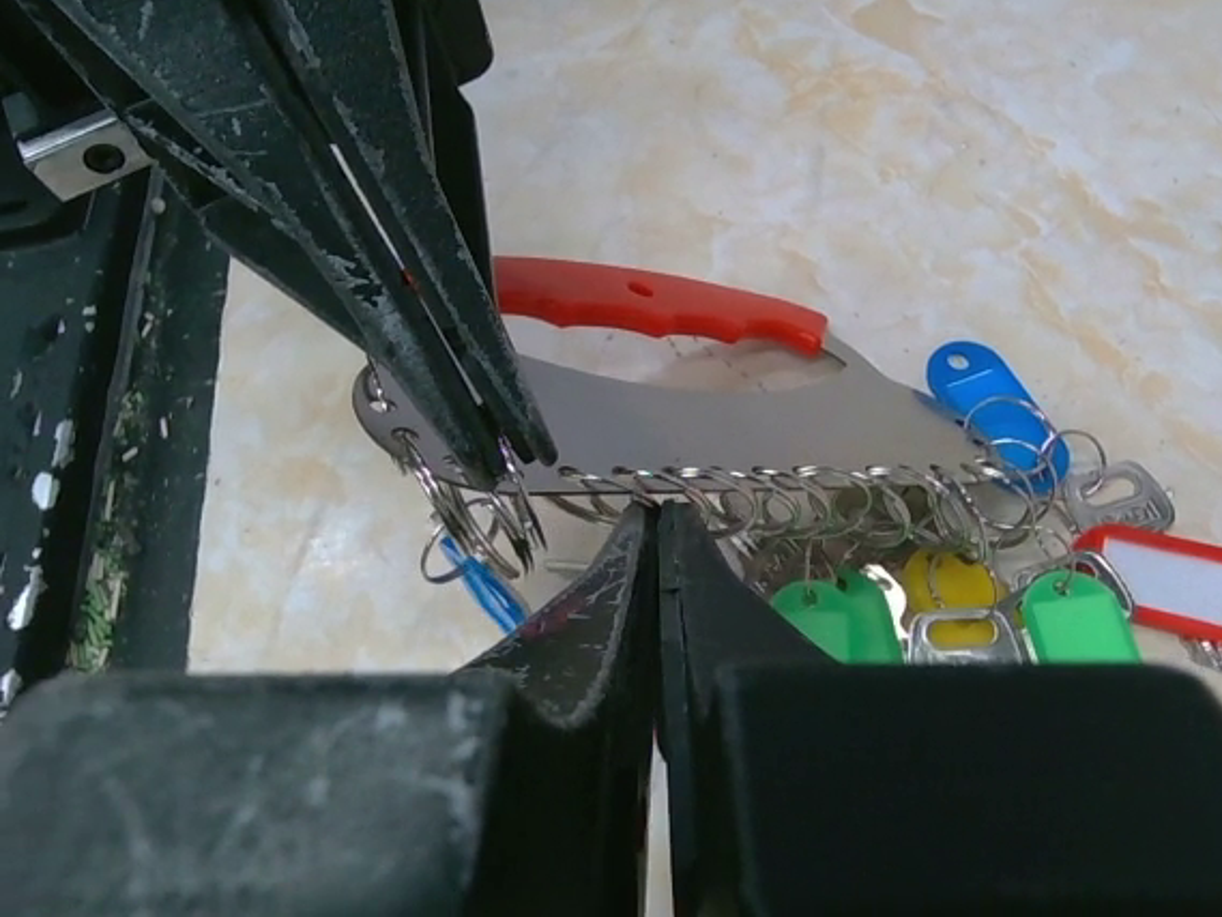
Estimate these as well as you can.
Which direction word would mislead someone about where the blue-tagged key at <971, 381> is relative to the red grip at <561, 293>, left or right?
Options: left | right

left

Suppose the camera were aimed squarely at the blue-tagged key at <971, 381>. Which way, right or left, should it pan to center the red grip?
Options: left | right

left

